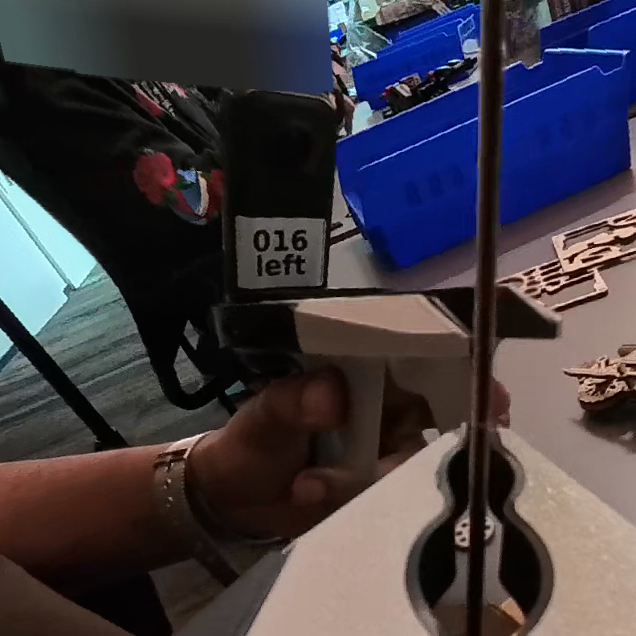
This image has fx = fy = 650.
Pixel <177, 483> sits 33.5 centimeters from the camera.
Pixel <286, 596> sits 8.4 centimeters from the camera.
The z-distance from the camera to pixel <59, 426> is 316.9 centimeters.
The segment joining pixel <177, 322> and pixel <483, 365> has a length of 125.0 centimeters.
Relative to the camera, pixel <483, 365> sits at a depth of 12.4 centimeters.
